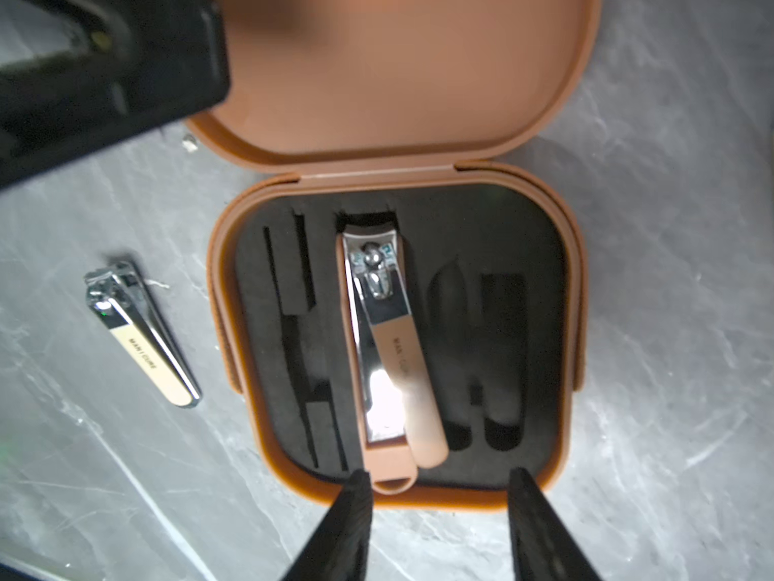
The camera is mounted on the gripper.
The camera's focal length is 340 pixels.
For the black foam insert at (533, 235) to be centred across the width of the image, it must move to the left.
The gripper backs away from the matt brown plastic case at (220, 314) by moving to the right.
